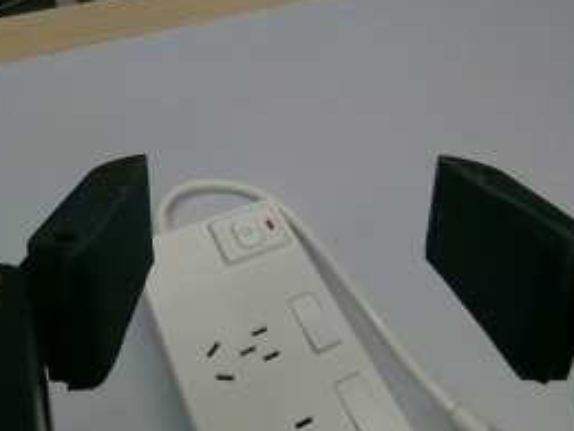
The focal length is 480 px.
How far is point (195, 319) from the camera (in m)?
0.230
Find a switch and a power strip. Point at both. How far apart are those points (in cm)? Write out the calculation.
Switch: at (369, 423), depth ≈ 20.5 cm
Power strip: at (279, 379), depth ≈ 21.6 cm
Difference in the image plane ≈ 4.1 cm
Depth difference = 21.6 − 20.5 = 1.1 cm
Straight-line distance = √(difference in the image plane² + depth difference²) = √(4.1² + 1.1²) = 4.2 cm
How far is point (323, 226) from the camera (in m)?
0.300
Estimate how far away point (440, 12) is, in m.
0.469
